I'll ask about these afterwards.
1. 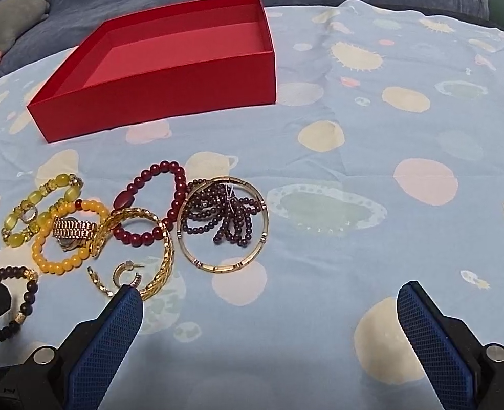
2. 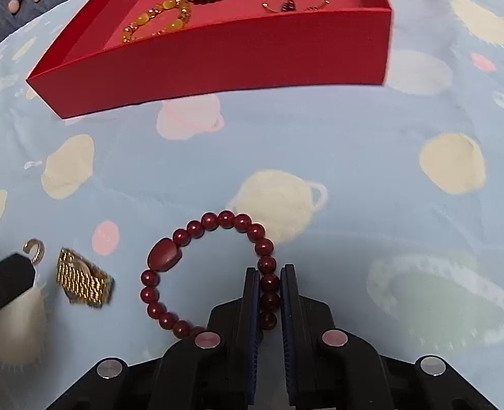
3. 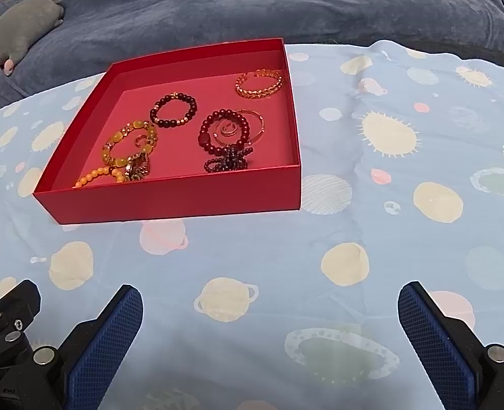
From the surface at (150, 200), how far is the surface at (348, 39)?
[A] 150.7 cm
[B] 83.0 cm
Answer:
B
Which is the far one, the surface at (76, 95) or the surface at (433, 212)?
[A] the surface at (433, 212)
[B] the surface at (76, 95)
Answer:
B
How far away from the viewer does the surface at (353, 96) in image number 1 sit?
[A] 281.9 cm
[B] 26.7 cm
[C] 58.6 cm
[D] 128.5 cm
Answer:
B
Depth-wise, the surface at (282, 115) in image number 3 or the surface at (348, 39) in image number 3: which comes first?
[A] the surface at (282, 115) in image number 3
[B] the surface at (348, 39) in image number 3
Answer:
A
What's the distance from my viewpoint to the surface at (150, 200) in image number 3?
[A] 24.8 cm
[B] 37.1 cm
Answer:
A
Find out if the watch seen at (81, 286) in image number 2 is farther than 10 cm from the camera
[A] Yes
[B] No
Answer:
A
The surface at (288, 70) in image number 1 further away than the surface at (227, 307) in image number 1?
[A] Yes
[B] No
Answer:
A
